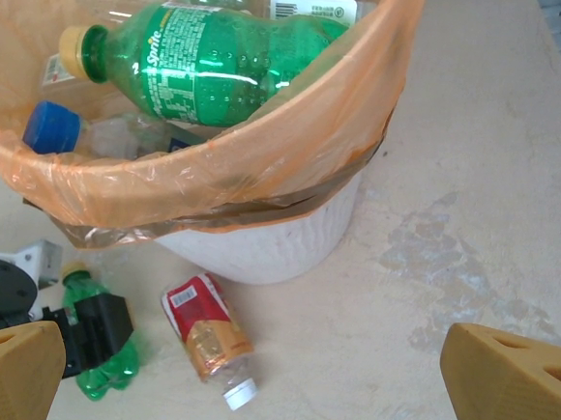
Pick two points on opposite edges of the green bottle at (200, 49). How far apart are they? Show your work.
True span ≈ 5.7 cm
Opposite edges: (194, 123), (205, 6)
Span in the image = √((205 - 194)² + (123 - 6)²) = 118 px
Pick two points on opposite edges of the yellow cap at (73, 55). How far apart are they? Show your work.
True span ≈ 2.7 cm
Opposite edges: (73, 26), (73, 75)
Span in the image = 75 - 26 = 49 px
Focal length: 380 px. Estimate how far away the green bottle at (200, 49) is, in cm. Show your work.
Distance from the camera = focal length · true span / span in the image = 380 · 5.7 / 118 = 18.4 cm
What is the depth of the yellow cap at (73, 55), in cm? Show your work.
Distance from the camera = focal length · true span / span in the image = 380 · 2.7 / 49 = 20.9 cm
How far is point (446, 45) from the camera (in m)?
0.50
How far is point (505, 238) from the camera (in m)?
0.39
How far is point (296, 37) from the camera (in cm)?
18.3
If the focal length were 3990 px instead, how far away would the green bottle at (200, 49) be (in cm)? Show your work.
Distance from the camera = focal length · true span / span in the image = 3990 · 5.7 / 118 = 192.7 cm
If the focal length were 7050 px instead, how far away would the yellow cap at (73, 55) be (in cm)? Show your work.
Distance from the camera = focal length · true span / span in the image = 7050 · 2.7 / 49 = 388.5 cm
